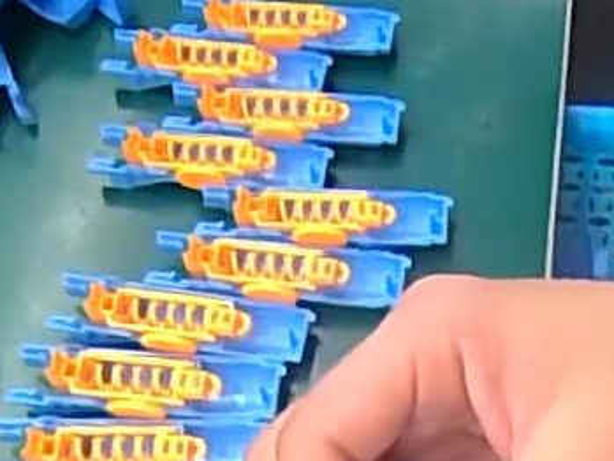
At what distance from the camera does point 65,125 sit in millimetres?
388

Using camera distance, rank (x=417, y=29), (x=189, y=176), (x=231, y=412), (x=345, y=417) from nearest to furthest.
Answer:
(x=345, y=417) < (x=231, y=412) < (x=189, y=176) < (x=417, y=29)

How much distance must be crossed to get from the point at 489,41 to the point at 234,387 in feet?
0.517

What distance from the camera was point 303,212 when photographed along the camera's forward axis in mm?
333

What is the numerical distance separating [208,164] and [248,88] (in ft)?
0.107

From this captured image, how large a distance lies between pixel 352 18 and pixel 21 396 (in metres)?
0.166

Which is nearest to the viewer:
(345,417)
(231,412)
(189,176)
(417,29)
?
(345,417)

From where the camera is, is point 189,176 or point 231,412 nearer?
point 231,412

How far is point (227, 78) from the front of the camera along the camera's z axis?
1.189 feet

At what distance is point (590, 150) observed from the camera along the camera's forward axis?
387 millimetres

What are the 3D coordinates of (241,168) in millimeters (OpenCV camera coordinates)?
(-21, -20, 342)

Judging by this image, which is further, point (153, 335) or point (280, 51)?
point (280, 51)

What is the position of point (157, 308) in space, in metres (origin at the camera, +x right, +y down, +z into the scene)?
(-0.044, 0.023, 0.320)

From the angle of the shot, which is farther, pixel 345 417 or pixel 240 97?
pixel 240 97

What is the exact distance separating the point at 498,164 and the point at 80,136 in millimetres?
148

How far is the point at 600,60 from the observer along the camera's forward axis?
1.522 meters

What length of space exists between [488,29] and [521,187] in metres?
0.071

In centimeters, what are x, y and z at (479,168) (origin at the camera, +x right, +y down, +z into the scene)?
(5.6, -2.0, 34.5)

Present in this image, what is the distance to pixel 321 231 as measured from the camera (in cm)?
32.6

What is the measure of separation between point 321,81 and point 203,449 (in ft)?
0.446

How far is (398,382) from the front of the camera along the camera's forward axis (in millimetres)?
206

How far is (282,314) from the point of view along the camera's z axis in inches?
12.47

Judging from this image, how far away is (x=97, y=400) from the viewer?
1.006ft
